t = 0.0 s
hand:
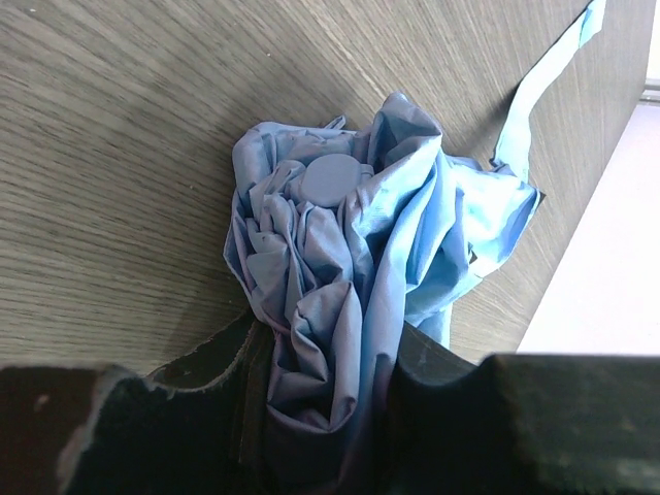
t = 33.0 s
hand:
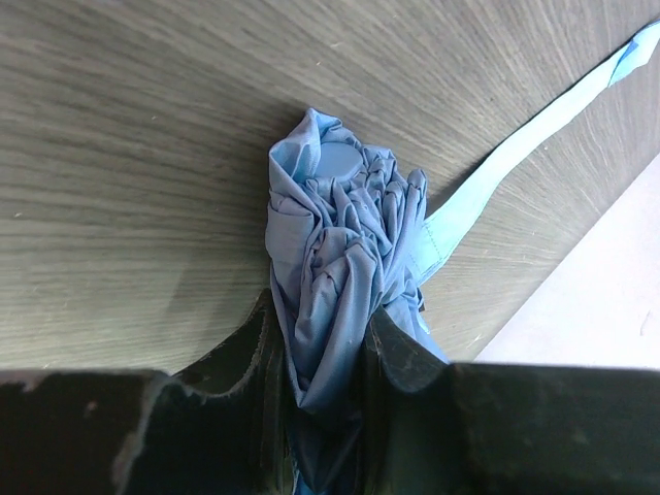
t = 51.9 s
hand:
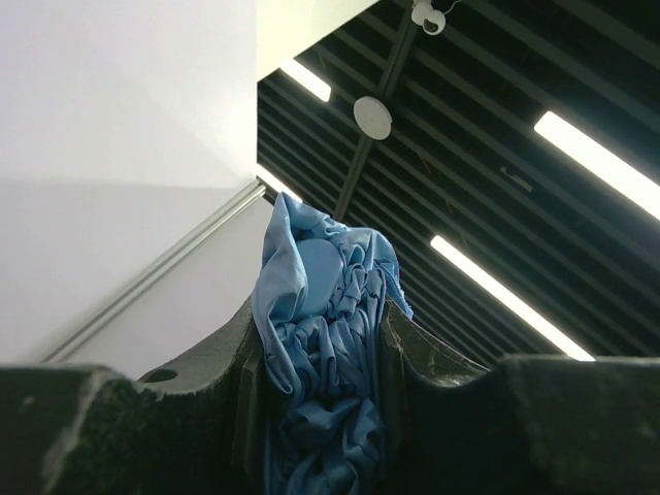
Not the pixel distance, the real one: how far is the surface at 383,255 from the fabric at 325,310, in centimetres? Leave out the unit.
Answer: 3.5
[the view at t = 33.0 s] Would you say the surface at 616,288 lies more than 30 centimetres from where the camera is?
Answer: Yep
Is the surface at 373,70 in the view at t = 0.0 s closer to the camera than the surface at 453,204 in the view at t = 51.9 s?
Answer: Yep
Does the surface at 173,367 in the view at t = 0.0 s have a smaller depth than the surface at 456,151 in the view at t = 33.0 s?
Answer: Yep
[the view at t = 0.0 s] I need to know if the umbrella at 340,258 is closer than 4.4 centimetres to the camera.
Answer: Nope
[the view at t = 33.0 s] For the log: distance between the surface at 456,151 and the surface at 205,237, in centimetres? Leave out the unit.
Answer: 12.2
